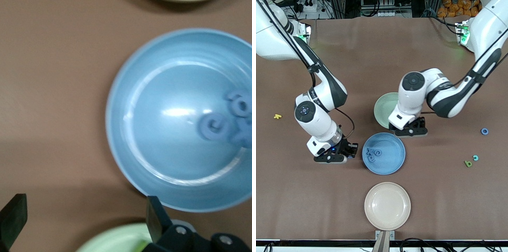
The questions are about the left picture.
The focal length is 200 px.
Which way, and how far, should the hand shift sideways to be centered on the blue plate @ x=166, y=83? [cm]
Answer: right by 8.8
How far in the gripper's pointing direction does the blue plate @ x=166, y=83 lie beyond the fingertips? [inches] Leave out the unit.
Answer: 3.2
